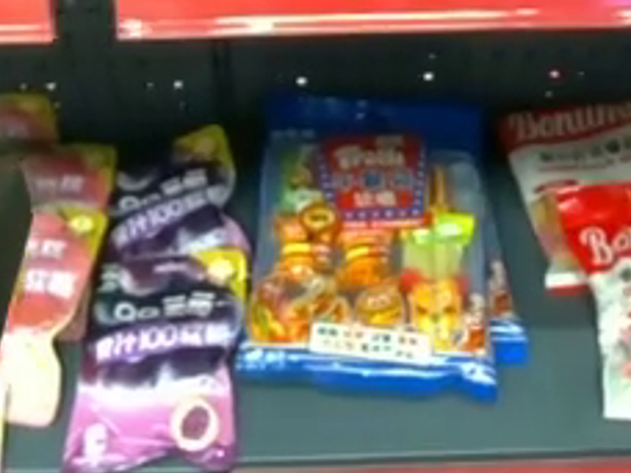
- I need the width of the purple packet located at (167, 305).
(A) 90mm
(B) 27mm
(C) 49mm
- (A) 90mm
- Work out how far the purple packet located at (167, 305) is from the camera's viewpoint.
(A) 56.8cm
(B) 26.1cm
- (A) 56.8cm
